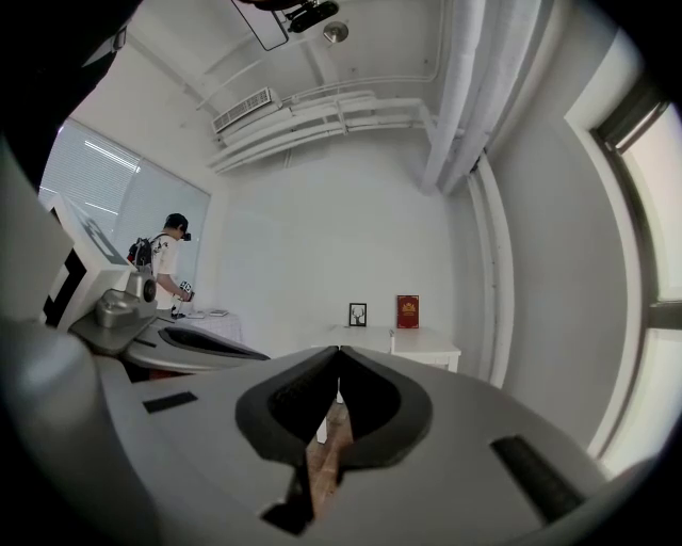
In terms of distance to the camera, which is greater: the surface at (435, 254) or the surface at (229, 180)? Answer in a sentence.
Answer: The surface at (229, 180) lies farther out.
From this vantage point, how far off is the surface at (468, 368), in metres? Roughly is fine. Tell me briefly.
Answer: Looks like 1.1 m.
How much is the distance from the surface at (330, 280) to the surface at (229, 180), in metres? Roughly is fine. Tell me briefly.
Answer: Just about 2.4 m.
Answer this for the image: the surface at (466, 245) closer to the camera than the surface at (487, 217)?
Answer: No.
Determine whether the surface at (314, 296) is positioned at a distance of less than 0.65 m from the camera.
Answer: No.
Depth to the surface at (330, 280), please. I need it in metres. Roughly is fine. Tell me briefly.
Answer: About 1.5 m from the camera.
